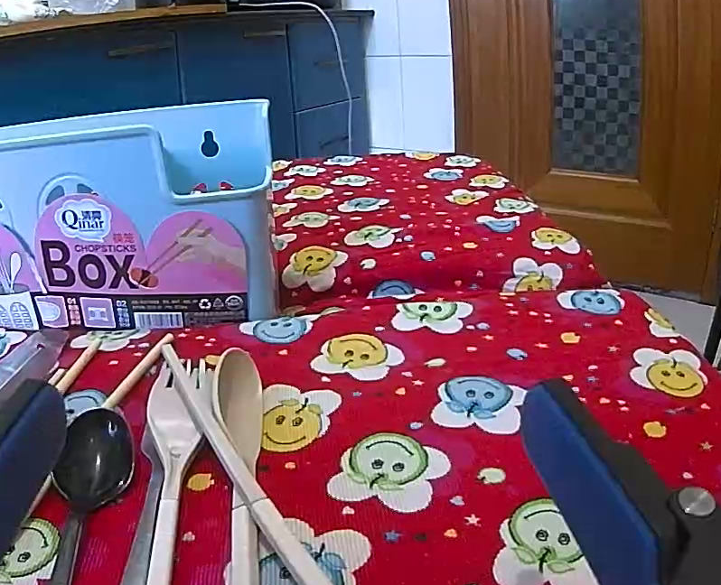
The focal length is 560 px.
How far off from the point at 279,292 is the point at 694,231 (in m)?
1.42

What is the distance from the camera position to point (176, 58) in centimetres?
99.1

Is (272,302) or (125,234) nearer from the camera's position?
(125,234)

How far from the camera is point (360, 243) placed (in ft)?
1.19

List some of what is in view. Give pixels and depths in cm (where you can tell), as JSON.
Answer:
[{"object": "cream knife", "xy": [311, 582], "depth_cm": 12.8}, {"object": "metal knife", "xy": [0, 381]}]

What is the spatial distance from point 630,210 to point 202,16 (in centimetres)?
121.4

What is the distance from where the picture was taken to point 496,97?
1.46 meters

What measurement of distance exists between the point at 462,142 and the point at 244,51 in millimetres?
705

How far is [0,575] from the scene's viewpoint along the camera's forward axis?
0.13m

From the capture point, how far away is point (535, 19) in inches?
51.58

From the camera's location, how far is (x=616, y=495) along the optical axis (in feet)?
0.25

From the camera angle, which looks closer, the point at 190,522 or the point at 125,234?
the point at 190,522

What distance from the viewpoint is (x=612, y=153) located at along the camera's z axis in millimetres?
1383

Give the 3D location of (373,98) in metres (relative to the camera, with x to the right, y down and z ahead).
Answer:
(0.049, -0.605, 1.671)

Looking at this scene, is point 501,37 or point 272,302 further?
point 501,37

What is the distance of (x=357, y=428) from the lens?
0.20 metres

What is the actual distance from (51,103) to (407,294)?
758 millimetres

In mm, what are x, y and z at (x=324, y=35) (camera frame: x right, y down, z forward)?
(-86, -698, 1397)
